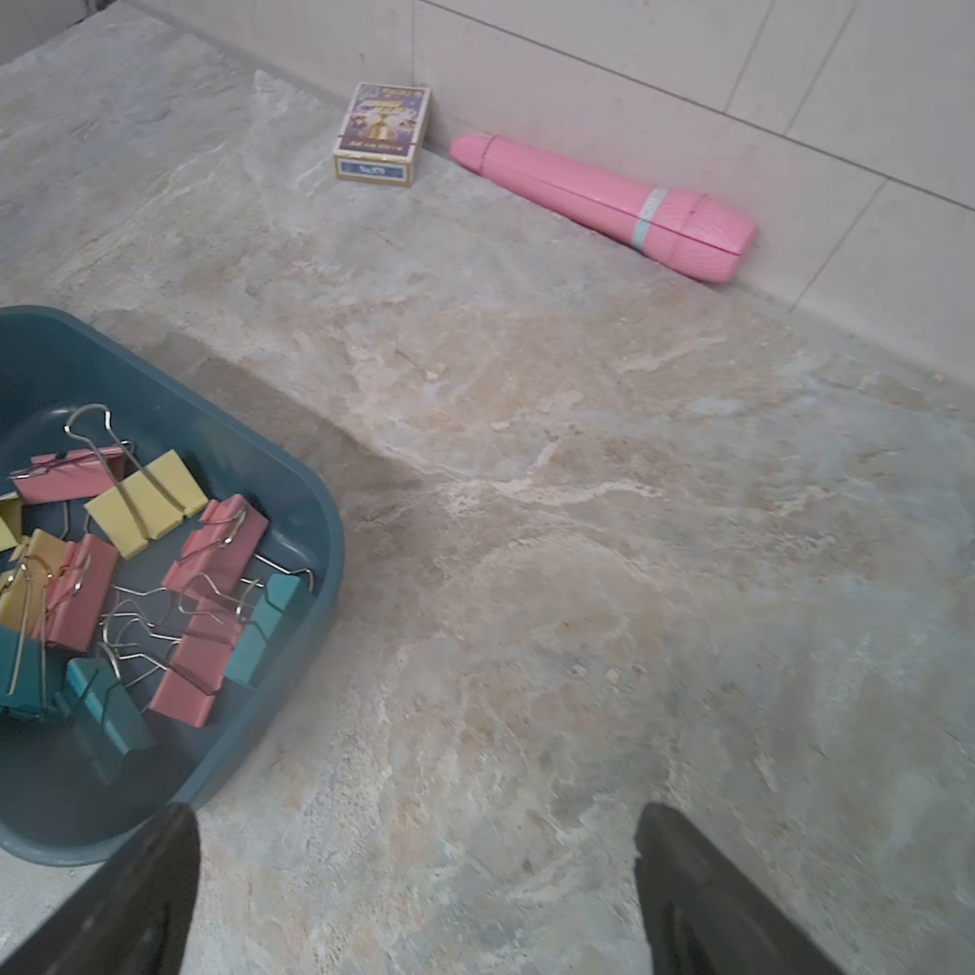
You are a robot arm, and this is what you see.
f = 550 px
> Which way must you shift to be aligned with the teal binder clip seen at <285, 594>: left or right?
Left.
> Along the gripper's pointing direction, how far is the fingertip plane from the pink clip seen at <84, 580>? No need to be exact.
~6 inches.
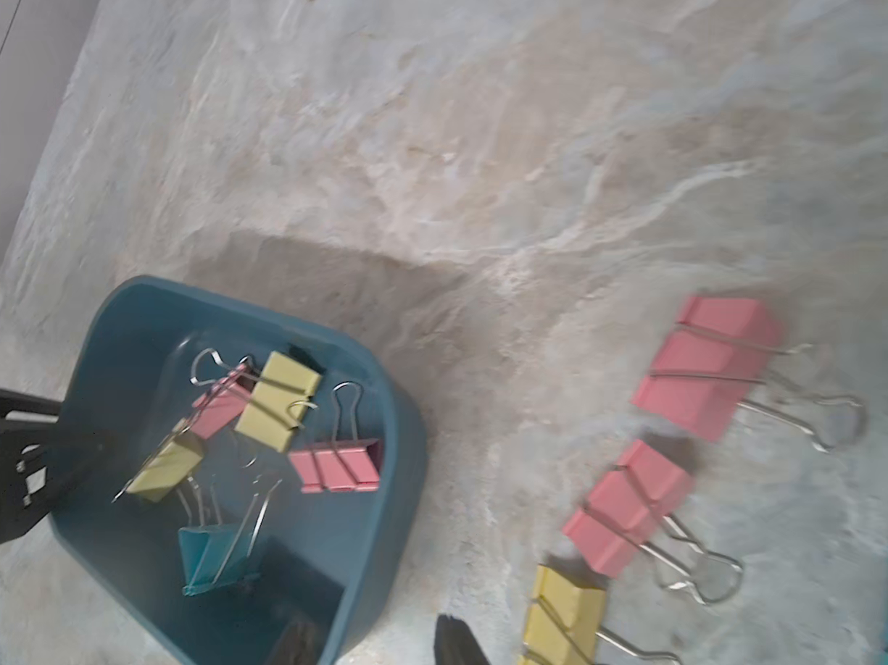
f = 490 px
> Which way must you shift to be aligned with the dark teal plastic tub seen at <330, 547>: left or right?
Left.
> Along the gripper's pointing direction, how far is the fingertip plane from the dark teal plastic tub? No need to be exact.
~6 inches.
